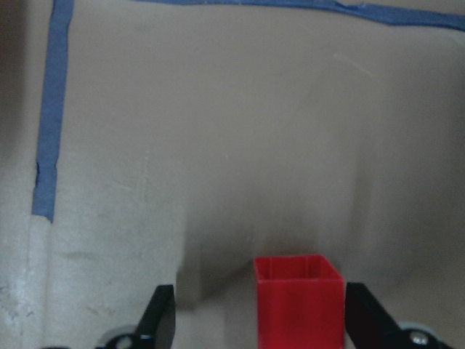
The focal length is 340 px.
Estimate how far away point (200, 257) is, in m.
0.153
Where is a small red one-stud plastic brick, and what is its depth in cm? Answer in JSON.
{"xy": [299, 287], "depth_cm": 12.1}
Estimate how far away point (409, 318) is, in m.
0.152
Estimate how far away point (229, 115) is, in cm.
14.9
